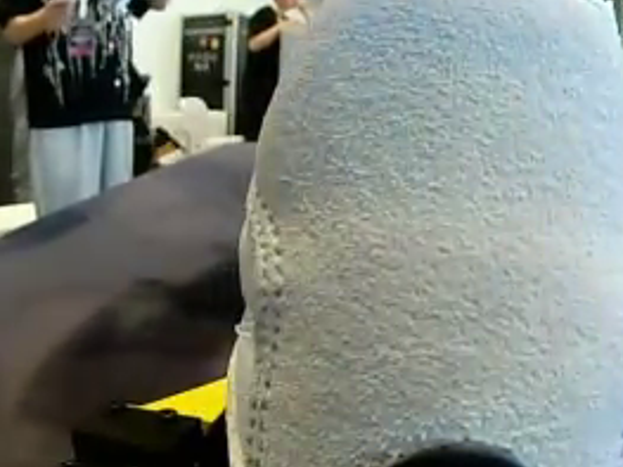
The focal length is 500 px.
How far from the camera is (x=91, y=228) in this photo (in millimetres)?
391

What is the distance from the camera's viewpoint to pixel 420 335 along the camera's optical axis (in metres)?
0.06

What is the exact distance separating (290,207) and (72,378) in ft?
0.54

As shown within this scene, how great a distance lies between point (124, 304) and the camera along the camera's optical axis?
0.26 m

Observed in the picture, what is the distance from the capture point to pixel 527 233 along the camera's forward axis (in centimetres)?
6.1

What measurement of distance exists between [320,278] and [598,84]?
0.05 metres

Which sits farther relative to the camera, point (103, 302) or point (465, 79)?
point (103, 302)

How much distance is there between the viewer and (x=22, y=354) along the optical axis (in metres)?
0.20

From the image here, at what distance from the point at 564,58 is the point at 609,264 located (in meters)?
0.03

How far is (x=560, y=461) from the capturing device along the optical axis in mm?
56

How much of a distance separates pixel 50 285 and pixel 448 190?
28.3 cm

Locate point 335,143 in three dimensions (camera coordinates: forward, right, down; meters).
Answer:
(0.068, 0.003, -0.012)

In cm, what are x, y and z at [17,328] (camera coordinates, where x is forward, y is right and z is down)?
(22.3, -15.4, 5.0)

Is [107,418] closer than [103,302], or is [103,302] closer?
[107,418]

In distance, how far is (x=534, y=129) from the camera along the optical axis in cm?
6.2

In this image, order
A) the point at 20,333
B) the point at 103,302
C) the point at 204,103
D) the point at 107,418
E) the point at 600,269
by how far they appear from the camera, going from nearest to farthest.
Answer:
the point at 600,269 < the point at 107,418 < the point at 20,333 < the point at 103,302 < the point at 204,103

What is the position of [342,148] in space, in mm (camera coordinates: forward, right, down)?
(68, 4, -12)

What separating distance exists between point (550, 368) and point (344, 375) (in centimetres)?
2.7

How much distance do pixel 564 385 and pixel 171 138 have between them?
13.573 feet

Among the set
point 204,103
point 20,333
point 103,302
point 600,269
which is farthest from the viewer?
point 204,103

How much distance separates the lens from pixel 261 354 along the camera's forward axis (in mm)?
70

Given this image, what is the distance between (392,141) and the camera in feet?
0.21

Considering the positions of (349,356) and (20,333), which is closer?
(349,356)
